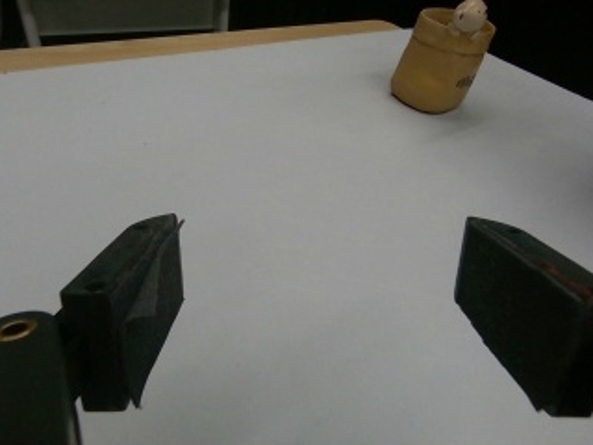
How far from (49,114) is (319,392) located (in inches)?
10.92

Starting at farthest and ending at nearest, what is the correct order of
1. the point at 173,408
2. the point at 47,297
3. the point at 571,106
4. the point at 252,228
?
the point at 571,106
the point at 252,228
the point at 47,297
the point at 173,408

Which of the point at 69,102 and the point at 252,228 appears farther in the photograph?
the point at 69,102

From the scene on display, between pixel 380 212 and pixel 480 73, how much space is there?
35.6 cm

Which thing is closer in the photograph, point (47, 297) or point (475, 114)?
point (47, 297)

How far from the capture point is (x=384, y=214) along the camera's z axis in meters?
0.28

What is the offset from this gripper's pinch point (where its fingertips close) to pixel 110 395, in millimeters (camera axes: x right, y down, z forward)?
(-37, 22, -47)

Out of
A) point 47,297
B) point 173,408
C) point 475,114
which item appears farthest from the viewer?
point 475,114

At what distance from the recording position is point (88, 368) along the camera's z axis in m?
0.07

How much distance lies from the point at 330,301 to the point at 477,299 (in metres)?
0.12

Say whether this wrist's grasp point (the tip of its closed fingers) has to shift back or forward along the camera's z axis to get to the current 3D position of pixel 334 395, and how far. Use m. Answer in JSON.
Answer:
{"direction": "forward", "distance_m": 0.065}

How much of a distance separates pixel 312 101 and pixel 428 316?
24.2cm

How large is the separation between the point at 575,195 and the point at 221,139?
0.29 meters

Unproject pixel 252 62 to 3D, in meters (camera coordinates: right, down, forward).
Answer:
(-0.047, -0.173, 0.433)

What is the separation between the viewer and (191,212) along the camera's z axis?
0.25 meters

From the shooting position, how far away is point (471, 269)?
9.8 cm

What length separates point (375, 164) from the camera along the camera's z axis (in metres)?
0.32

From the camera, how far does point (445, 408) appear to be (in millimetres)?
184

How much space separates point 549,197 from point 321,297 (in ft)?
0.76

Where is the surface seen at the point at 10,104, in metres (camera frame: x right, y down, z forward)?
(-0.217, -0.089, 0.294)

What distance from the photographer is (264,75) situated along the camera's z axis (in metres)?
0.41

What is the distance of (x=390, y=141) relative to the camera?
1.160 ft

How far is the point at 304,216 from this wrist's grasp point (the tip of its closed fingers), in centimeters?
14.9

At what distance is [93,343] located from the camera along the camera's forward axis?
64 millimetres

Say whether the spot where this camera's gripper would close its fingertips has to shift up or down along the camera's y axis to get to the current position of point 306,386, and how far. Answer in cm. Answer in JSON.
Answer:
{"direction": "down", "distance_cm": 6.5}

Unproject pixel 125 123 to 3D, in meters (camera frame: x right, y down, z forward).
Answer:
(-0.132, -0.076, 0.303)

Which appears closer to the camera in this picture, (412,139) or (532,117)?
(412,139)
